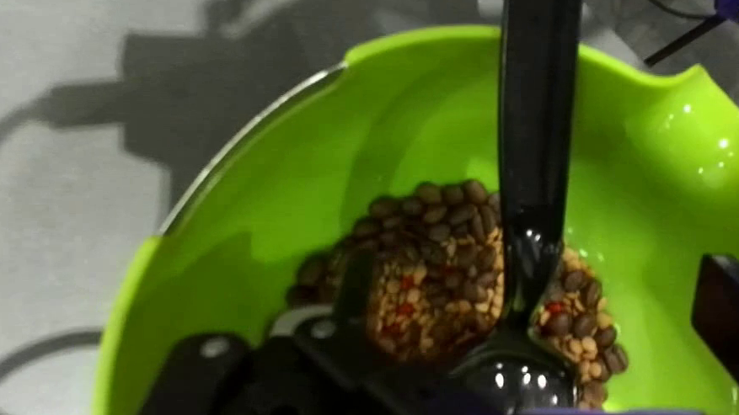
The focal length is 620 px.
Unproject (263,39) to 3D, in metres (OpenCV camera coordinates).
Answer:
(-0.041, -0.065, 0.246)

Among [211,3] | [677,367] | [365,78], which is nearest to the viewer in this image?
[365,78]

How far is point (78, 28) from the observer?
0.772 ft

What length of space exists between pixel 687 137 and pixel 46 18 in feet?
0.733

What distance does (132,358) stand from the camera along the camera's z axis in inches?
5.59

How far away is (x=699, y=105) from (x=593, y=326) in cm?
8.8

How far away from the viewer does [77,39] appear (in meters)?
0.235

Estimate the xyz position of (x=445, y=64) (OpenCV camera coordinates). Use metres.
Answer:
(0.021, -0.040, 0.170)

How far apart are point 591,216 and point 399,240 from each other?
0.072 metres

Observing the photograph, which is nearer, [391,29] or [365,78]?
[365,78]

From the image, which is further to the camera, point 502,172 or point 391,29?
point 391,29

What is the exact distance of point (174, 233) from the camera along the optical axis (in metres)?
0.143

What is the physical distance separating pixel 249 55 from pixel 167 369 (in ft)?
0.533

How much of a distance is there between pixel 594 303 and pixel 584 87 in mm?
88

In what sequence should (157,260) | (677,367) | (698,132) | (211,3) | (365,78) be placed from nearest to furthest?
(157,260) → (365,78) → (698,132) → (677,367) → (211,3)

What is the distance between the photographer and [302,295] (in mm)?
213

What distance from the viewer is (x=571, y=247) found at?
22.8 centimetres

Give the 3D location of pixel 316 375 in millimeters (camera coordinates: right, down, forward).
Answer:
(-9, 29, 108)

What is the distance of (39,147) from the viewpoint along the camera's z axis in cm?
22.7

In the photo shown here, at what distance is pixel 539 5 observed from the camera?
0.143 meters

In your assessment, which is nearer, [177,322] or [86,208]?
[177,322]

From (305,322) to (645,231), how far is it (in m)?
0.148

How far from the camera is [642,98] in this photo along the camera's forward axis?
6.82 inches
